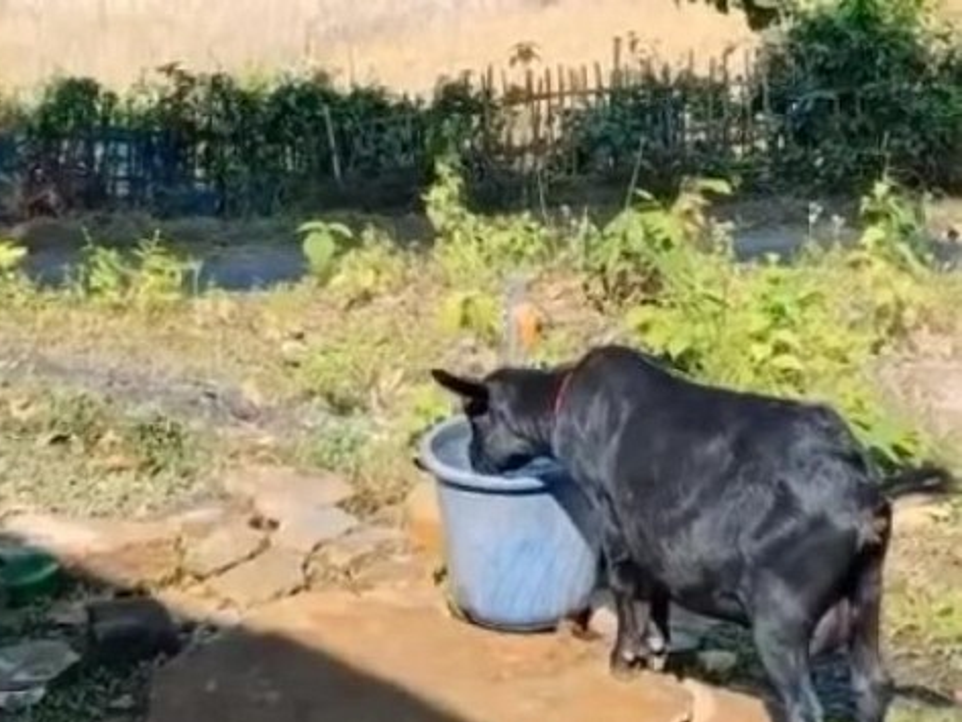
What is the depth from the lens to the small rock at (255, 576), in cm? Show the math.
Edge pixels: (222, 599), (304, 556)
Physical span across the line of sight ~ 25.3 cm
Apparent span = sqrt((304 - 222)**2 + (599 - 556)**2) = 93 px
Focal length ~ 2350 px
Depth = focal length * physical span / apparent span = 2350 * 25.3 / 93 = 639.3 cm
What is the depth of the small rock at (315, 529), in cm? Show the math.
Edge pixels: (277, 545), (345, 509)
Physical span across the line of sight ~ 22.1 cm
Apparent span = sqrt((345 - 277)**2 + (545 - 509)**2) = 77 px
Depth = focal length * physical span / apparent span = 2350 * 22.1 / 77 = 674.5 cm
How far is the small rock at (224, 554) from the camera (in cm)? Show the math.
Edge pixels: (183, 568), (260, 530)
Physical span across the line of sight ~ 24.1 cm
Apparent span = sqrt((260 - 183)**2 + (568 - 530)**2) = 86 px
Depth = focal length * physical span / apparent span = 2350 * 24.1 / 86 = 658.5 cm
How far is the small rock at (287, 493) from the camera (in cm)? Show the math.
Edge pixels: (223, 487), (353, 493)
Physical span across the line of sight ~ 39.2 cm
Apparent span = sqrt((353 - 223)**2 + (493 - 487)**2) = 130 px
Depth = focal length * physical span / apparent span = 2350 * 39.2 / 130 = 708.6 cm
